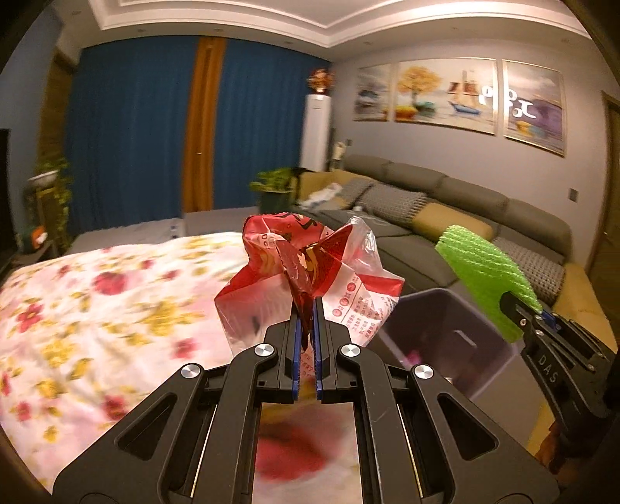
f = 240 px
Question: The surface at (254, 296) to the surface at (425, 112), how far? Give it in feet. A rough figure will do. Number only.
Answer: 8

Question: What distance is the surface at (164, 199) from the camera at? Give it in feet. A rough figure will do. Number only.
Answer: 8

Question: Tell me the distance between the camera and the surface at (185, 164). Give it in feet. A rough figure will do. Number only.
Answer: 8

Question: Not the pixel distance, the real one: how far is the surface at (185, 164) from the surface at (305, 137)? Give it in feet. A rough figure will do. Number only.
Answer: 5

